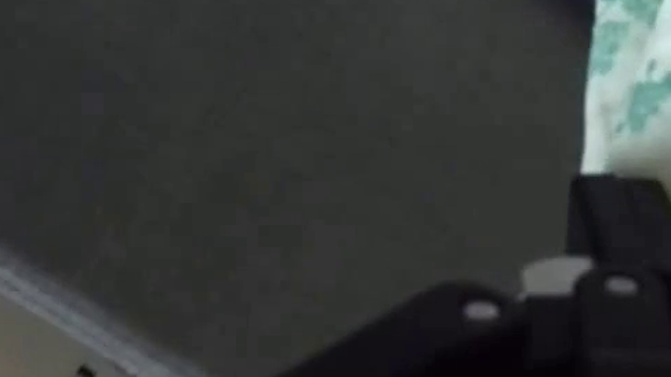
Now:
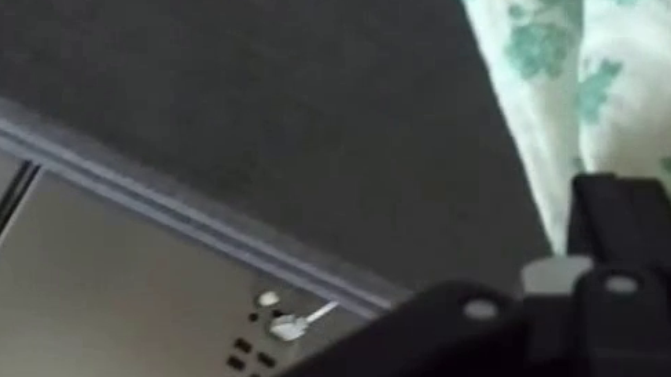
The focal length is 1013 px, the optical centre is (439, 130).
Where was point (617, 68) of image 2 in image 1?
moved
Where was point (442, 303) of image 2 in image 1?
on the gripper
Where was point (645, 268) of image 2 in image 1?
on the gripper
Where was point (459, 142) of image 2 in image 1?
[308, 240]
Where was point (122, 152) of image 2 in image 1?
out of view
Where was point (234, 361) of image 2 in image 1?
out of view
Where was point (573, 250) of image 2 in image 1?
on the gripper
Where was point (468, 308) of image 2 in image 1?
on the gripper
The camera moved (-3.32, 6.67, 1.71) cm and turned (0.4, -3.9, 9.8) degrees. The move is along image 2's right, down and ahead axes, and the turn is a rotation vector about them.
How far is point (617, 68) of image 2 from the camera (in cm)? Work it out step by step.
In image 1: it moved, so can't triangulate
Depth by eye ≈ 17.7 cm
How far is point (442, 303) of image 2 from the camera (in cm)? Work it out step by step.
In image 1: it moves with the camera, so can't triangulate
Depth by eye ≈ 12.1 cm
